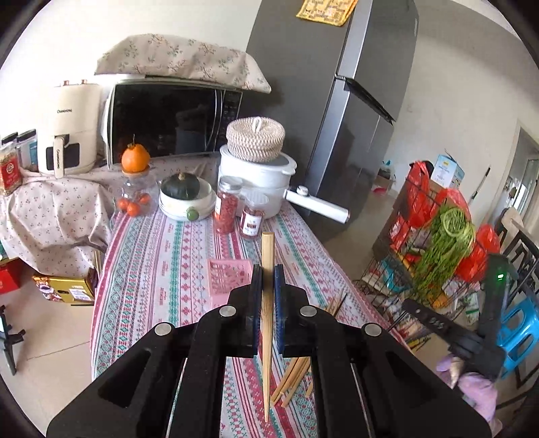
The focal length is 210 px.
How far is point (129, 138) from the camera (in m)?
0.47
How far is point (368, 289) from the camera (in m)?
0.58
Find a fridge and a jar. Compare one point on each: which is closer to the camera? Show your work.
Fridge: pixel (337, 83), depth: about 57.4 cm
Jar: pixel (229, 189), depth: about 49.0 cm
Depths: 49.0 < 57.4
Closer to the camera: jar
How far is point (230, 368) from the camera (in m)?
0.27
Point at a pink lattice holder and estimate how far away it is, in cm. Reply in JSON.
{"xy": [231, 274], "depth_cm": 32.4}
